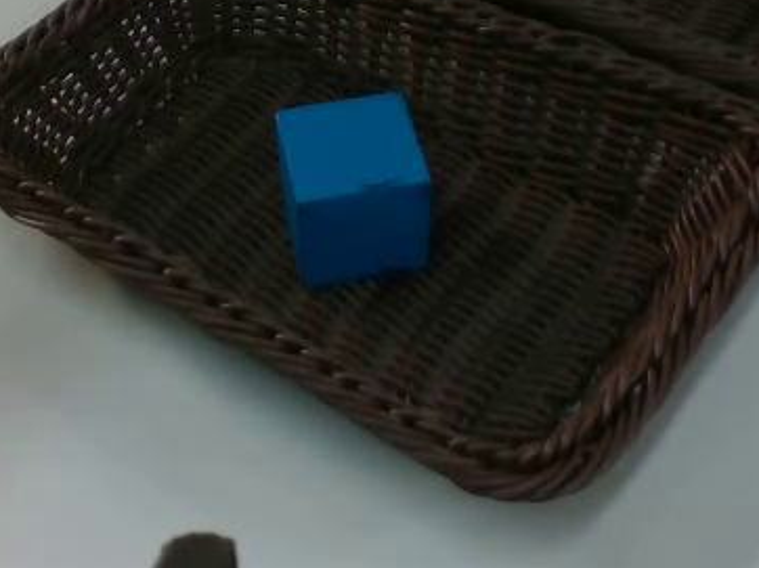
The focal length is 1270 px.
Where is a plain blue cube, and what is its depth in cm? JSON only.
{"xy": [353, 162], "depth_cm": 46.4}
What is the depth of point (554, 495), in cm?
37.8
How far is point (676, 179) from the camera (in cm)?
48.5
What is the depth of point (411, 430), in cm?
39.1
